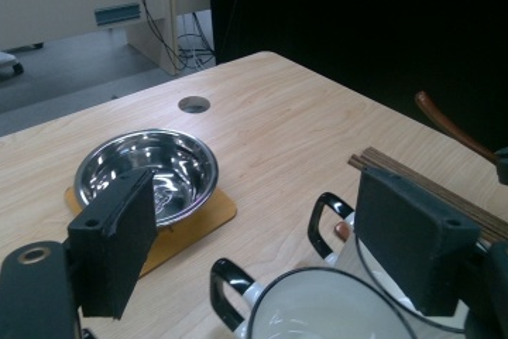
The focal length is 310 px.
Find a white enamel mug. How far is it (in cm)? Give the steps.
Position in the image: (316, 304)
Opposite edges: (211, 297), (391, 305)
Apparent size = √((391 - 211)² + (305 - 297)²) = 180 px
Real size ≈ 11.1 cm
Distance from the camera = focal length · real size / apparent size = 310 · 11.1 / 180 = 19.1 cm
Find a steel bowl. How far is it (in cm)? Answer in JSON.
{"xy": [167, 151], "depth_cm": 34.3}
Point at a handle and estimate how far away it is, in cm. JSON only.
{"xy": [329, 201], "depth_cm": 23.7}
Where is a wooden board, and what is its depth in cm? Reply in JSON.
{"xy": [179, 236], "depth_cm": 29.8}
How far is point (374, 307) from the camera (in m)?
0.166
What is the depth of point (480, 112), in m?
1.026
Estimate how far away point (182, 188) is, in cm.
33.3
